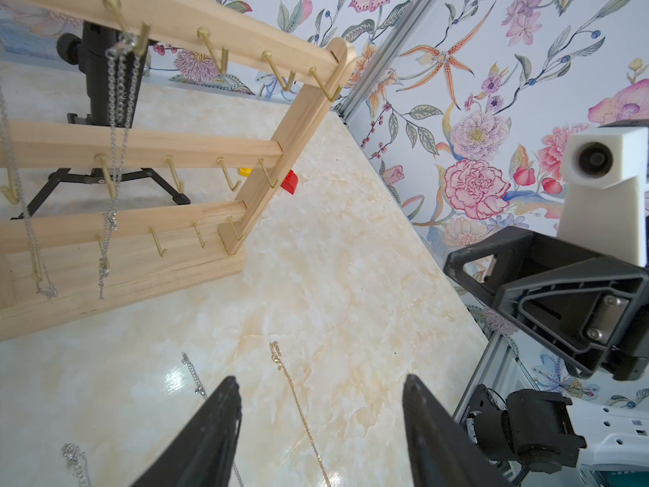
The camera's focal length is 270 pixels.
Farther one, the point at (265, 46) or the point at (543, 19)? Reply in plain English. Depth comparison of the point at (265, 46) and the point at (543, 19): the farther is the point at (543, 19).
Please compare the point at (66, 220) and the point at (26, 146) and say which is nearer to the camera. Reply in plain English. Depth-wise, of the point at (66, 220) and the point at (26, 146), the nearer is the point at (26, 146).
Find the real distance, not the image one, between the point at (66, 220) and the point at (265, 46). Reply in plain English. The point at (265, 46) lies at a distance from the point at (66, 220) of about 19.9 cm.
